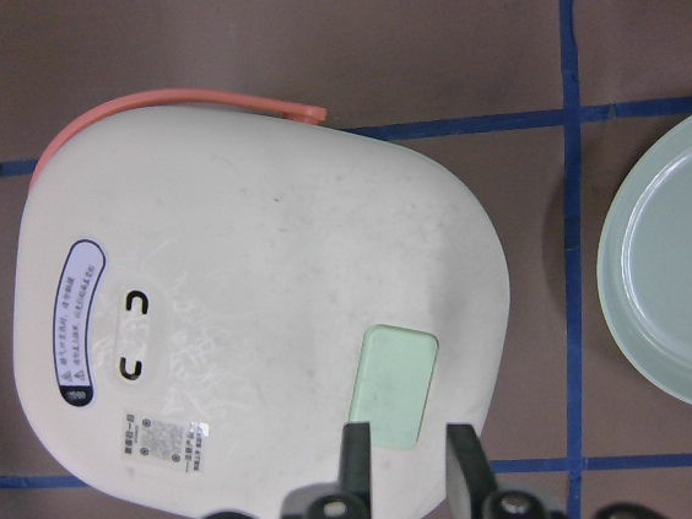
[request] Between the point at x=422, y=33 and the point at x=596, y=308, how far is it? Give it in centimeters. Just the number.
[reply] 20.9
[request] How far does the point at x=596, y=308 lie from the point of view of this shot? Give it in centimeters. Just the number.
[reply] 36.7
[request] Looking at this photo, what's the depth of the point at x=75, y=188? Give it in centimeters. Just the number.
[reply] 20.0
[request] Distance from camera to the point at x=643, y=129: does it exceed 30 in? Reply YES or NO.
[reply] NO
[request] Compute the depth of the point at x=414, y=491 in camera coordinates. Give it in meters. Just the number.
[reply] 0.210
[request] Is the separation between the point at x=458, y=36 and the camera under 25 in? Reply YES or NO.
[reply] YES
